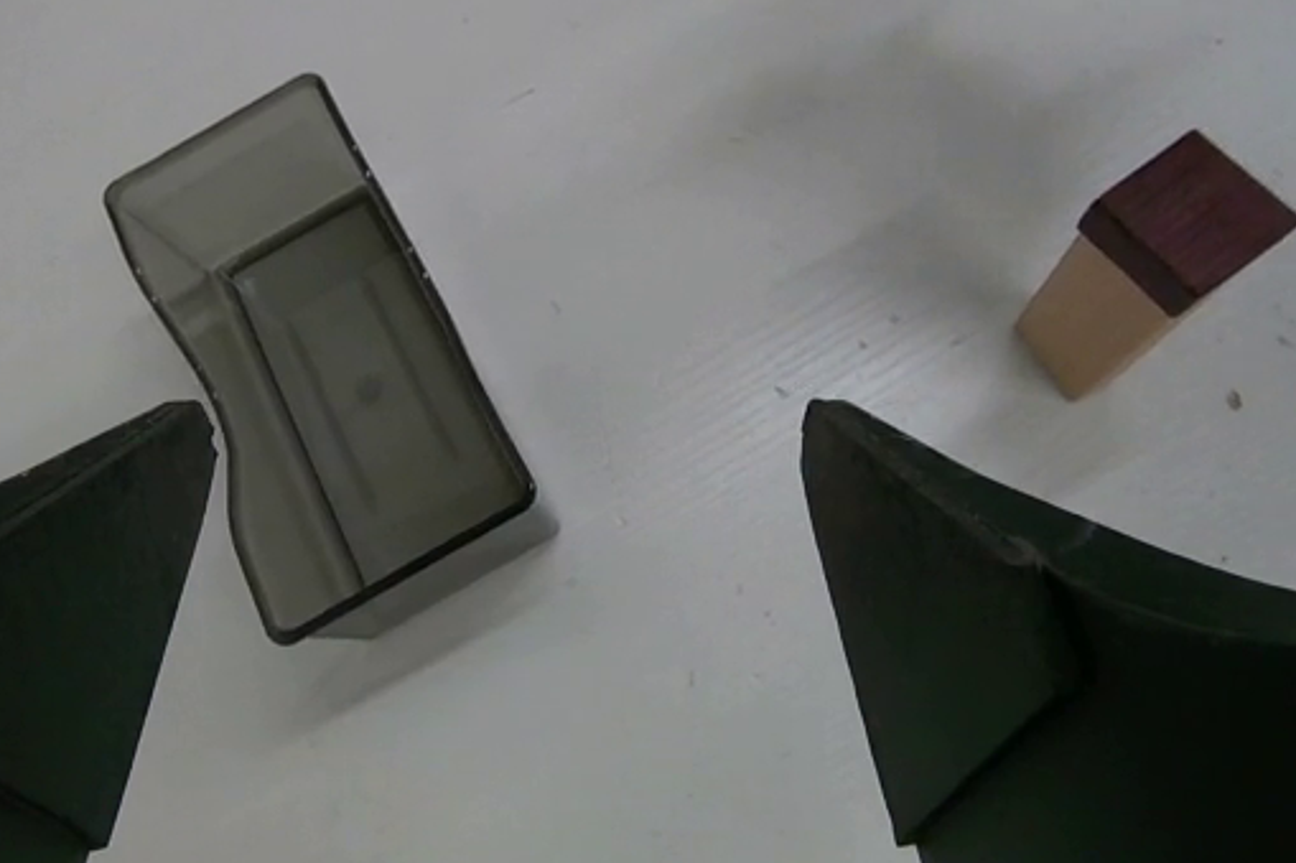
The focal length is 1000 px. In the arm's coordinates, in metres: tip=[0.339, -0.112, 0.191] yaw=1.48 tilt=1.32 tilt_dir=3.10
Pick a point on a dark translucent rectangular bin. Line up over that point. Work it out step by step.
Dark translucent rectangular bin: at (327, 357)
Spot straight below the gripper: (629, 597)
Gap right in the image ≈ -0.102 m
Gap up in the image ≈ 0.085 m
Image right, in the arm's axes = (cos(yaw), sin(yaw)) = (cos(1.48), sin(1.48)) = (0.091, 0.996)
Image up, in the arm's axes = (-sin(yaw), cos(yaw)) = (-0.996, 0.091)
Move = gap right × image right + gap up × image up = -0.102 × (0.091, 0.996) + 0.085 × (-0.996, 0.091) = (-0.094, -0.094) m
New position = tip + move = (0.339, -0.112) + (-0.094, -0.094) = (0.245, -0.206) m
Length of the move = √((-0.094)² + (-0.094)²) = 0.133 m
Already lined up (within 0.02 m)? 0.133 ≥ 0.02, so no
